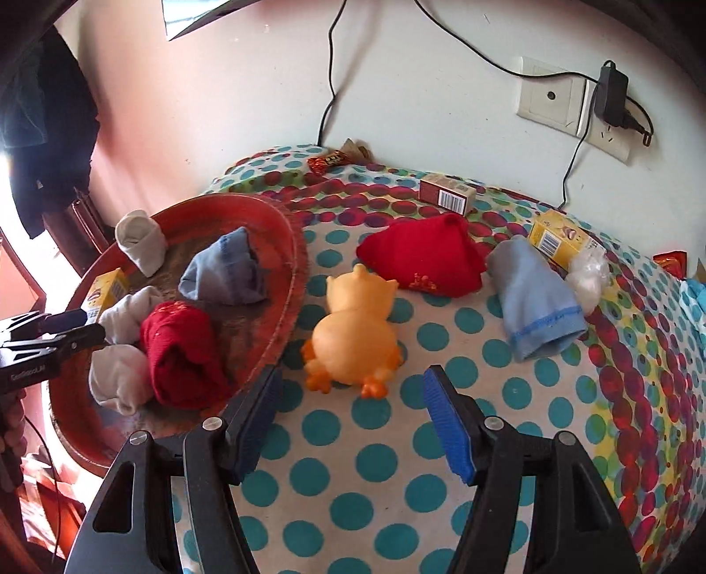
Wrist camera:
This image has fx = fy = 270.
What is the distance between the camera and pixel 324,82, in m? Roughly is fine.
Maybe 0.31 meters.
What is the distance between the camera and pixel 125,313, in m? Roughly is fine.
Maybe 0.18 meters.
What is the distance between the camera and pixel 358,107, in m? Roughly is fine.
Maybe 0.33 meters.
